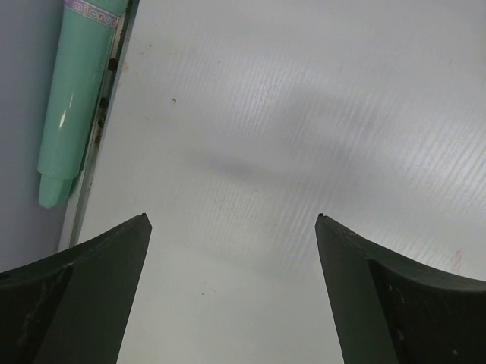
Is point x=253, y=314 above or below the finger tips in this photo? below
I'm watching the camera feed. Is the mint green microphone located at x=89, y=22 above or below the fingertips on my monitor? above
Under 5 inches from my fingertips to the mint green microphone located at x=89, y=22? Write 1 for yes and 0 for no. 0
